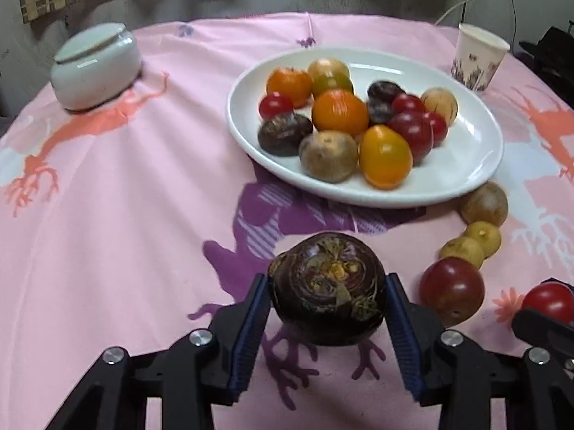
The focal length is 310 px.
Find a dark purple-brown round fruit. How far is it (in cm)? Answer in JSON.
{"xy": [325, 304], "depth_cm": 9.9}
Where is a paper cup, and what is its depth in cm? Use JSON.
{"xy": [479, 55], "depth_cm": 30.8}
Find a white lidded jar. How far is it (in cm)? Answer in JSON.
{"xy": [94, 66], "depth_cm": 25.9}
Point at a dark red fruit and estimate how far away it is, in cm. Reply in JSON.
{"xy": [451, 292], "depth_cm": 14.5}
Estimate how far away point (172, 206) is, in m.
0.204
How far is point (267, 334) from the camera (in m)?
0.153
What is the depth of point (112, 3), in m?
0.682
